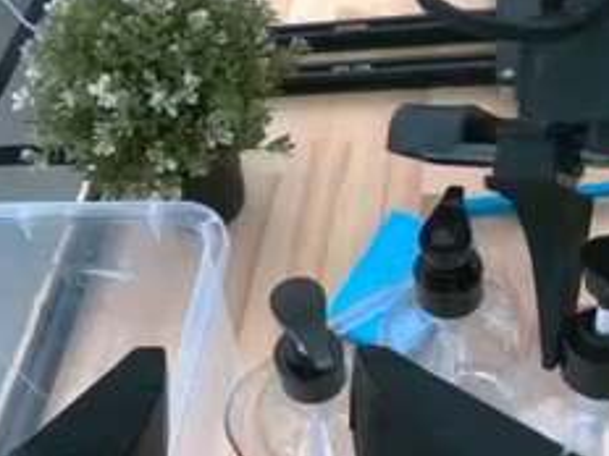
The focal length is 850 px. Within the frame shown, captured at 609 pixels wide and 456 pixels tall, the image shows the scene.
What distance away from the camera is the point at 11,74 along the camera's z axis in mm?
2360

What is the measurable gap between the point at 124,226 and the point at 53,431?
42.9 centimetres

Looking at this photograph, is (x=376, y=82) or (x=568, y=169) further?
(x=376, y=82)

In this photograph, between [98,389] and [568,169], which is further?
[568,169]

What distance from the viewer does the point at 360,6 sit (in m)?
0.81

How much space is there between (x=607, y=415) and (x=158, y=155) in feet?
0.98

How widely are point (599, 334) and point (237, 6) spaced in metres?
0.32

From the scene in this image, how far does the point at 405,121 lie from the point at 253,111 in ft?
0.67

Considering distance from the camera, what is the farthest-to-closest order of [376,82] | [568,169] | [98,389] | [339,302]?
[376,82], [339,302], [568,169], [98,389]

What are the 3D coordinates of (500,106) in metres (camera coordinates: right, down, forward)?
(0.150, -0.096, 0.700)

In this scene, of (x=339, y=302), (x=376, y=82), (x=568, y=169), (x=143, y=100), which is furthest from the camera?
(x=376, y=82)

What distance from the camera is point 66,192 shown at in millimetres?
1999

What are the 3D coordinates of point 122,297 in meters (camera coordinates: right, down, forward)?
(-0.141, 0.053, 0.636)

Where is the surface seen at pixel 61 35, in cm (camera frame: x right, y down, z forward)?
(-15.7, -12.4, 53.2)

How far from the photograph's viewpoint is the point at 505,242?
61.3 cm

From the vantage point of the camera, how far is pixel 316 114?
0.73m

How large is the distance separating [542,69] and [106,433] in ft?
0.86

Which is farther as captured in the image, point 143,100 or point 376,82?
point 376,82

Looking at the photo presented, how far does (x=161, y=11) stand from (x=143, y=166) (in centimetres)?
9.6

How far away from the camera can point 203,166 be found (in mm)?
539

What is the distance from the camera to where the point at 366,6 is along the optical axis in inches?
31.86

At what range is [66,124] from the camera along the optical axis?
53.9 cm

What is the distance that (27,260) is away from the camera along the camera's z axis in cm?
53.4
